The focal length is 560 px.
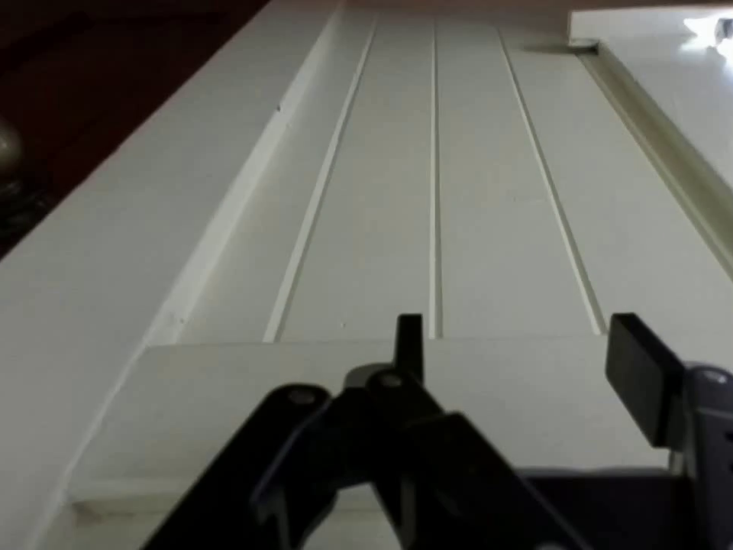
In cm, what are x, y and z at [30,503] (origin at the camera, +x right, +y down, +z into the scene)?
(-11.7, 8.0, 20.7)

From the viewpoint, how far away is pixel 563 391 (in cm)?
22.1

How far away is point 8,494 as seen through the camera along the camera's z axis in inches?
8.31

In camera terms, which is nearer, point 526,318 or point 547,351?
point 547,351

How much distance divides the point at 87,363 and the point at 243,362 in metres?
0.071

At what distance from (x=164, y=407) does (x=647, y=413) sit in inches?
7.24

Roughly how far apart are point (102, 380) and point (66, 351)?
32 mm

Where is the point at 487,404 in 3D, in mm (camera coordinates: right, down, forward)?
(48, 52, 220)

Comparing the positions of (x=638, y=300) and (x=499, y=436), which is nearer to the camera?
(x=499, y=436)

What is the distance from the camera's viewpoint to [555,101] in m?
0.514

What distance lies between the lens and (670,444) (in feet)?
0.410

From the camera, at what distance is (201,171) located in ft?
1.352

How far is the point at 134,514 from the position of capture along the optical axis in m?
0.217

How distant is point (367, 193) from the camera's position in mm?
407

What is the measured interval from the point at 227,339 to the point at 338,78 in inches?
15.83

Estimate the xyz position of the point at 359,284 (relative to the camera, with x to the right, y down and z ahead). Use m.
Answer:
(-0.004, 0.006, 0.324)

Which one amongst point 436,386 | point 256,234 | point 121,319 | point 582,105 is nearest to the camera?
point 436,386

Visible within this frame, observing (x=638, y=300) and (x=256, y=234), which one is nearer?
(x=638, y=300)

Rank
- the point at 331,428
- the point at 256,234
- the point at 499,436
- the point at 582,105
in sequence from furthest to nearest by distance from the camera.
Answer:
1. the point at 582,105
2. the point at 256,234
3. the point at 499,436
4. the point at 331,428

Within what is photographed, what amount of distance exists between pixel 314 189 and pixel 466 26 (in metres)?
0.461

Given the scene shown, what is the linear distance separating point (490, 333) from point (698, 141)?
24.2 cm

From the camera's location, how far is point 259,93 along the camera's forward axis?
54.3 cm

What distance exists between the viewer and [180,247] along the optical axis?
0.333 meters
